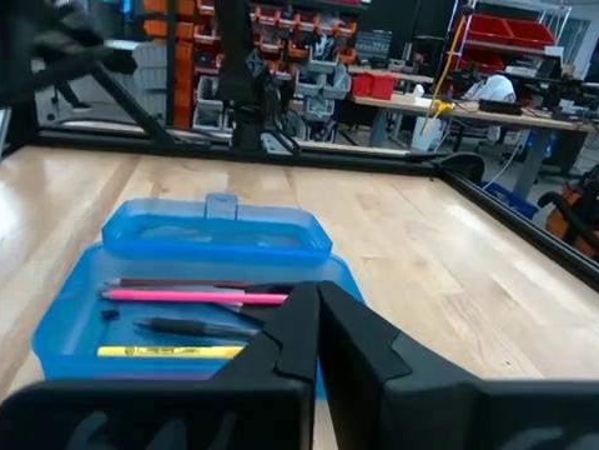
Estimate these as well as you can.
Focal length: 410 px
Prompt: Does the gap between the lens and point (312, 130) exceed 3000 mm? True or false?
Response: False

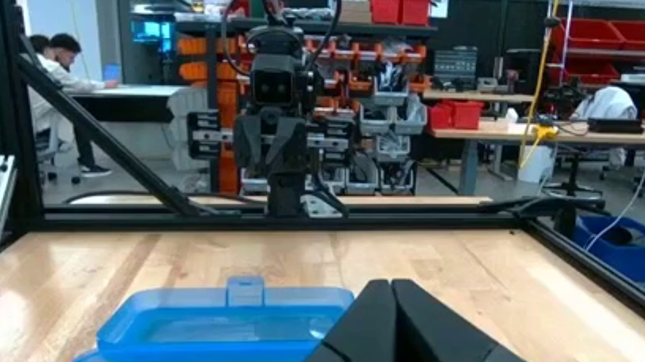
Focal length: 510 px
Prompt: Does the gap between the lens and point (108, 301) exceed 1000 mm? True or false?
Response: False

